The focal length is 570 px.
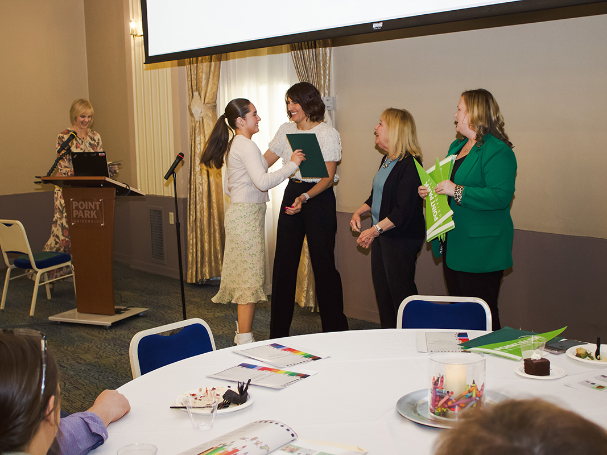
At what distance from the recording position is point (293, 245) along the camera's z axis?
3816 mm

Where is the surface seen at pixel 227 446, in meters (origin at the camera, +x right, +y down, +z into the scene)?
(-0.16, 0.47, 1.21)

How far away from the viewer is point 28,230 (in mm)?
7084

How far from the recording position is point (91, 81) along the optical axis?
7403 millimetres

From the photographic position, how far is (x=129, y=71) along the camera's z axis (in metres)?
6.54

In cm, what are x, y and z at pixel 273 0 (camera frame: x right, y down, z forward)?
(-19, -143, 358)

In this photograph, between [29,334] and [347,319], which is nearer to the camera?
[29,334]

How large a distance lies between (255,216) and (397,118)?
1.10 metres

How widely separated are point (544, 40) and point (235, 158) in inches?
78.4

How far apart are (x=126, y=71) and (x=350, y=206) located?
3.62 m

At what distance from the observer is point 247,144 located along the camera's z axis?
358 centimetres

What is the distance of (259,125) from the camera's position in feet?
17.1

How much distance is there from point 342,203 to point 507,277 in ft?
4.80

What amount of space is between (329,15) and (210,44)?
99 cm

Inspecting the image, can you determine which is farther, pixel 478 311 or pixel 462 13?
pixel 462 13

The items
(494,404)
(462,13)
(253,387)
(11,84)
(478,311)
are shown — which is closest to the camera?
(494,404)

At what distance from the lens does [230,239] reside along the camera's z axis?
3764 millimetres

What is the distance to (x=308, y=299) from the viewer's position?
485cm

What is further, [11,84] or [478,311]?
[11,84]

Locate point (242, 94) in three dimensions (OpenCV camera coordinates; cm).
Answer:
(-58, -126, 539)

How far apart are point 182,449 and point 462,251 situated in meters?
2.15

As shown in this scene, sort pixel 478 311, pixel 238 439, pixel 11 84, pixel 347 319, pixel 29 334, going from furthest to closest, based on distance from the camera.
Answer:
1. pixel 11 84
2. pixel 347 319
3. pixel 478 311
4. pixel 238 439
5. pixel 29 334

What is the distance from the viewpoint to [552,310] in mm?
3542
